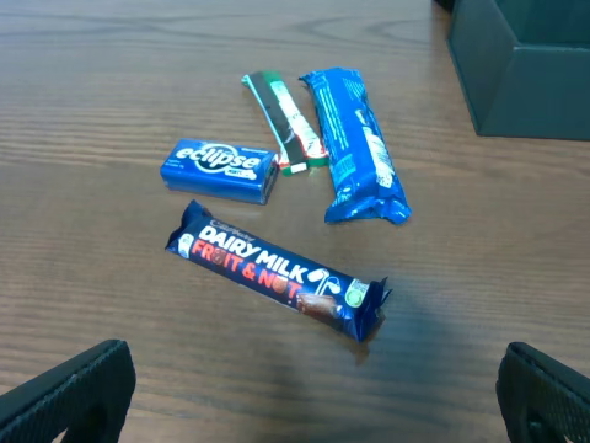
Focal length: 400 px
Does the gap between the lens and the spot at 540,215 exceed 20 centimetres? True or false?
true
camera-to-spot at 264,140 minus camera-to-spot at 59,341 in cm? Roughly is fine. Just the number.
11
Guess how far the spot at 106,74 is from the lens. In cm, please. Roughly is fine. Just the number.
42
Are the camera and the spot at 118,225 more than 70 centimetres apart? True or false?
false
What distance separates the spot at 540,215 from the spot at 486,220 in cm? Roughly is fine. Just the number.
4
